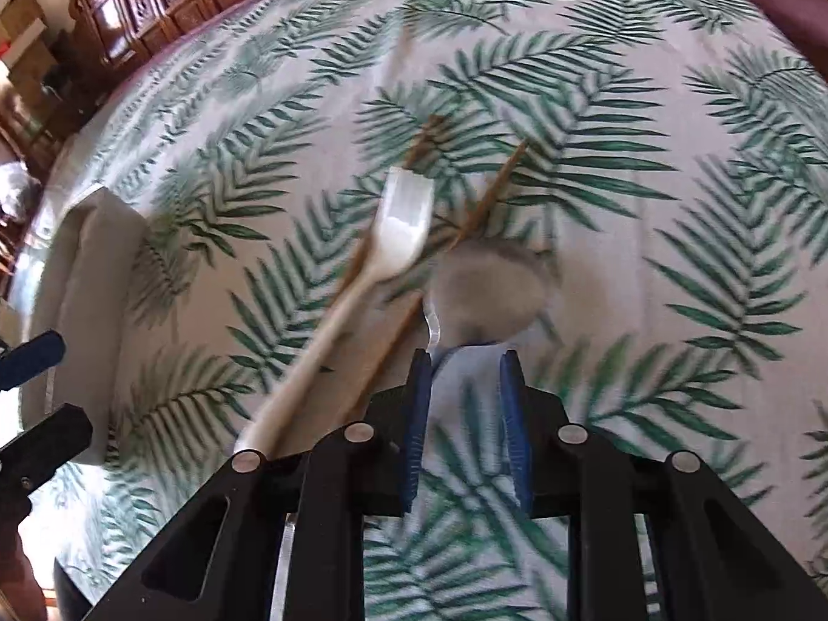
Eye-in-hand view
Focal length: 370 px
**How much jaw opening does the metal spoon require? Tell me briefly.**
Side to side, the width of the metal spoon is about 2.0 inches.

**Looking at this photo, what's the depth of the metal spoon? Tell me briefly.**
The metal spoon appears at a camera distance of 5.5 inches.

